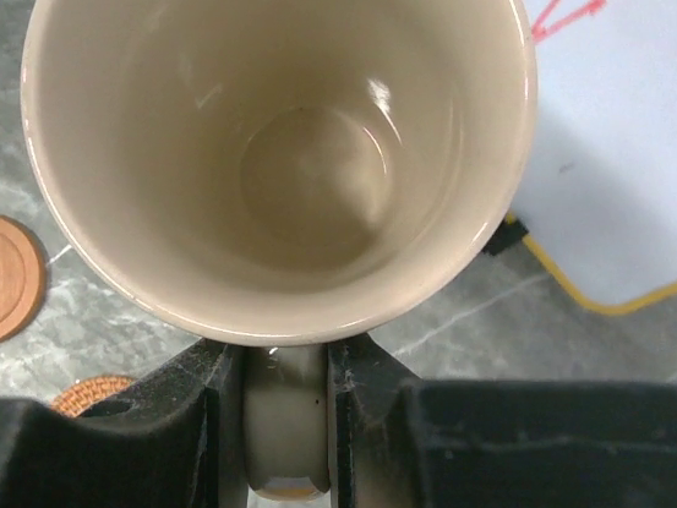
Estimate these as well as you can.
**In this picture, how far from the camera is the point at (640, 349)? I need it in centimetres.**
about 41 cm

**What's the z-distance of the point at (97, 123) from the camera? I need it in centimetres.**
about 11 cm

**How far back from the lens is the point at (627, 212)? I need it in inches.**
about 13 in

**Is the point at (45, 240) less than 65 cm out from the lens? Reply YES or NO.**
YES

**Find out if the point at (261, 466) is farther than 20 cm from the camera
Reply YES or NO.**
NO

